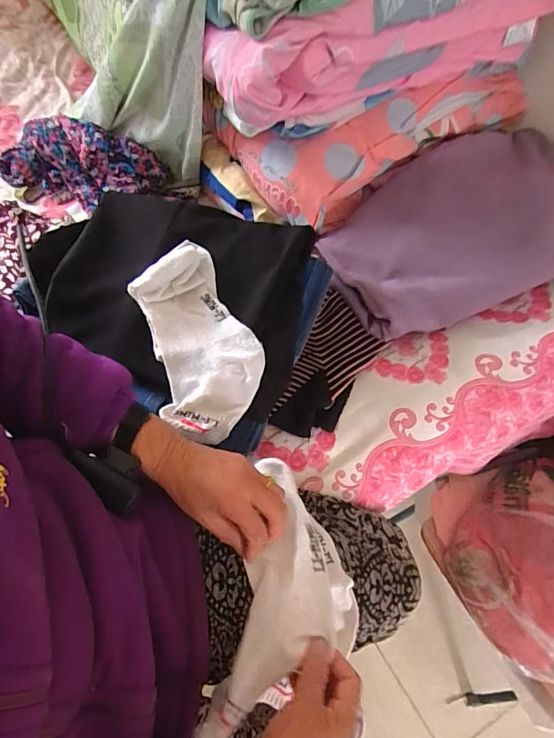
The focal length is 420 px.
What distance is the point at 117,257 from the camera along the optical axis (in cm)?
51.8

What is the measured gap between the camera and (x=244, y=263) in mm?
537

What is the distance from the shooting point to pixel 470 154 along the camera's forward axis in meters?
0.676

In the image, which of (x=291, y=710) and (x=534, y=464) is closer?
(x=291, y=710)

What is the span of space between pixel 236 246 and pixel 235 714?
0.490 metres

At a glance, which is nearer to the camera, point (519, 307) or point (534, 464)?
point (519, 307)

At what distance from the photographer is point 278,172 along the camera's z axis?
25.12 inches

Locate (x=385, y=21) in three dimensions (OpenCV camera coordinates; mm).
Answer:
(124, -419, 546)

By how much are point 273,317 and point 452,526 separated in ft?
1.635

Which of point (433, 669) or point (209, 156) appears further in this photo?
point (433, 669)

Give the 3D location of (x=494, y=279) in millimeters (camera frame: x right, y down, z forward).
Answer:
(298, -123, 643)

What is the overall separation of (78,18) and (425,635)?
1.644 metres

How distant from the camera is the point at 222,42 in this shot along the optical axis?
0.530 meters

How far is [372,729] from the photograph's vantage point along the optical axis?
3.113 feet

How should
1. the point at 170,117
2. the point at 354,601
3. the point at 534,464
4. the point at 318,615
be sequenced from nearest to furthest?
the point at 318,615, the point at 354,601, the point at 170,117, the point at 534,464

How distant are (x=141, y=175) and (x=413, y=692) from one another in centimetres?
123.5

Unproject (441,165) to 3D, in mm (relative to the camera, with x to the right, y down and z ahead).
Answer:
(235, -299, 670)

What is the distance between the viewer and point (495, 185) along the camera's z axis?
2.153 ft

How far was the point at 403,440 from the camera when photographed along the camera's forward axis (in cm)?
56.2

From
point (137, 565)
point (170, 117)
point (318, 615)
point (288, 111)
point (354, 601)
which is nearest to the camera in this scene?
point (137, 565)

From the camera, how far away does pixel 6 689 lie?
165 millimetres

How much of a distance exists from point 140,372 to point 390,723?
101.7 cm

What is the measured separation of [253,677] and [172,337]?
1.145 ft
